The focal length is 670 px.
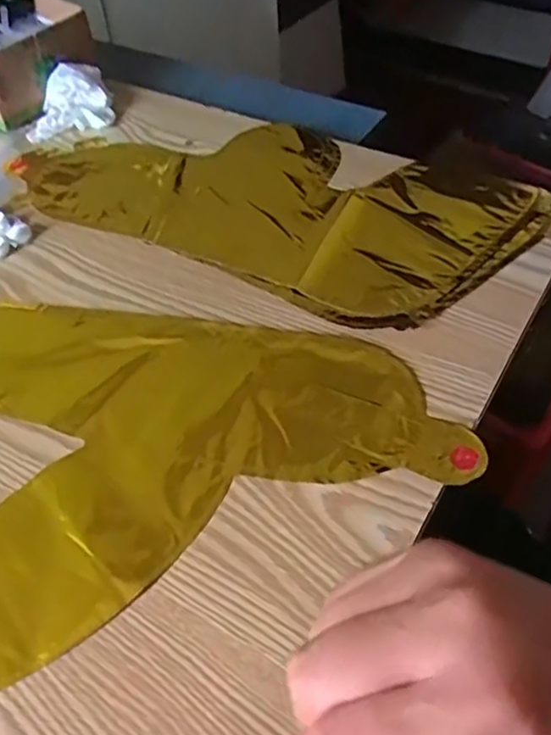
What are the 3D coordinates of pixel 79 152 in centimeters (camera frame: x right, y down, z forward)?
(-17.8, -19.5, 59.6)

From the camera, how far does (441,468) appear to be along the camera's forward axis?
1.174 feet

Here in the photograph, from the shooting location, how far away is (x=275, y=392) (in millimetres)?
404

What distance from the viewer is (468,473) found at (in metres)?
0.353

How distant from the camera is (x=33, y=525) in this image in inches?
13.84

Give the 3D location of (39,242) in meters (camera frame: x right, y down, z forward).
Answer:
(-0.184, -0.098, 0.514)

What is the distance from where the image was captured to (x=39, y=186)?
0.569m

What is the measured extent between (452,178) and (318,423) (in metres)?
0.816

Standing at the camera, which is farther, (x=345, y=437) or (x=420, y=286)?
(x=420, y=286)

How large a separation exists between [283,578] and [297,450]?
75 mm

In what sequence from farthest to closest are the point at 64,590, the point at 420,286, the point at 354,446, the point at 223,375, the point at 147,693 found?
1. the point at 420,286
2. the point at 223,375
3. the point at 354,446
4. the point at 64,590
5. the point at 147,693

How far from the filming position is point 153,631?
31.3cm

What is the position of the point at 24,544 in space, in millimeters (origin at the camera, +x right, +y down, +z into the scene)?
(-130, 92, 346)

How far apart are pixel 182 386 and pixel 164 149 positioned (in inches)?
11.10

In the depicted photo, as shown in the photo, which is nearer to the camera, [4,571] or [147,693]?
[147,693]

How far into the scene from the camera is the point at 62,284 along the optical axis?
0.484m

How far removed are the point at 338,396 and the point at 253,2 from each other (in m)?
1.410

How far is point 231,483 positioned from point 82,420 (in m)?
0.103

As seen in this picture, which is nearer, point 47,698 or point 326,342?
point 47,698

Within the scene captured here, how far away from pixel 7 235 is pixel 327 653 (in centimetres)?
43.7

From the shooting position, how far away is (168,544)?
341 millimetres

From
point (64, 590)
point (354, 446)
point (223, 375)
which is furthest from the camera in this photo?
point (223, 375)

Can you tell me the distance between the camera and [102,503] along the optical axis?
358mm
